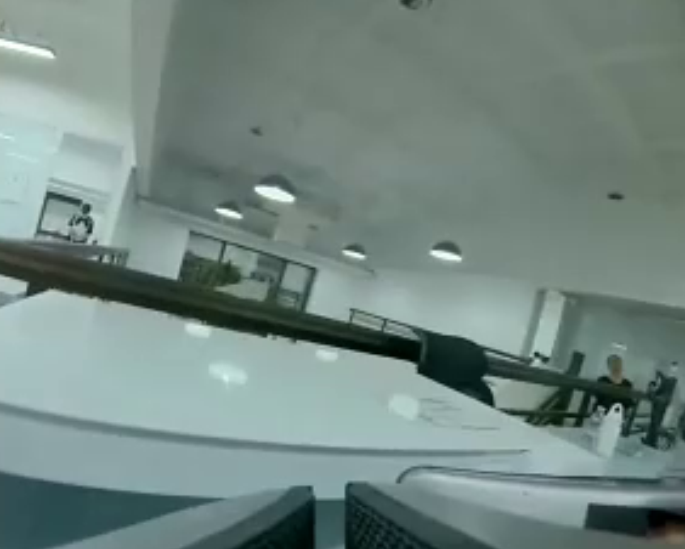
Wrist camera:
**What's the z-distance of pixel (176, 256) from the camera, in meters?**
5.41 m

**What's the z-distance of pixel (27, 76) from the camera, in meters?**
3.12 m

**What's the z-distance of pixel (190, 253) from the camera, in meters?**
5.47 m

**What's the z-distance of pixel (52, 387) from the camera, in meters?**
0.11 m

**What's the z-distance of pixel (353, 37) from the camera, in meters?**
2.66 m

